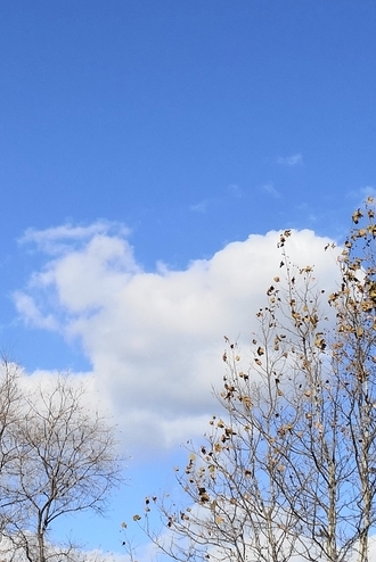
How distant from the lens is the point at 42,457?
24.9 meters

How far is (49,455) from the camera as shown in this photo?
24954mm

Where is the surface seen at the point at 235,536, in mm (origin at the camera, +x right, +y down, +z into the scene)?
(846, 4546, 16931)

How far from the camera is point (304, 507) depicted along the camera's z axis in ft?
54.8

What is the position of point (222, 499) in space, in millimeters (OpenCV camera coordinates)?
(632, 3955, 17116)

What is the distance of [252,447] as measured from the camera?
1730cm

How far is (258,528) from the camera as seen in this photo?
16.9 meters

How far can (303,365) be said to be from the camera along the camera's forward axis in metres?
17.3

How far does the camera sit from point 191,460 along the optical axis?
687 inches

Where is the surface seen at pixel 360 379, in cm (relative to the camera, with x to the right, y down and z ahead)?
(308, 176, 1669)

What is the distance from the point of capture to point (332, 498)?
1653cm

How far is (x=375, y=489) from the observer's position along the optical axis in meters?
16.3
